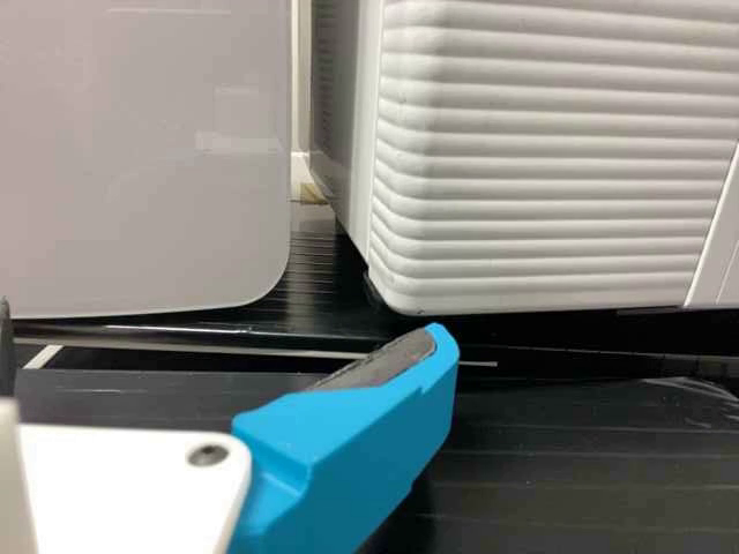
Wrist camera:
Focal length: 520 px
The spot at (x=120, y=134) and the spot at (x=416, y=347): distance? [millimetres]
185 mm.
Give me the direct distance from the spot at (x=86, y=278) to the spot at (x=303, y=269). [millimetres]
141 mm.
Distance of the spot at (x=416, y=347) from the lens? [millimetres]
125 mm.
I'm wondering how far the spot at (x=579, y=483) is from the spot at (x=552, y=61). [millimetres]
166 mm.
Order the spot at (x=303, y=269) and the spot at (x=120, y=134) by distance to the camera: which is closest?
The spot at (x=120, y=134).
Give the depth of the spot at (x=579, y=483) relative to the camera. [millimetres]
208 mm.
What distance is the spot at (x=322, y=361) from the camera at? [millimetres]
293 mm.
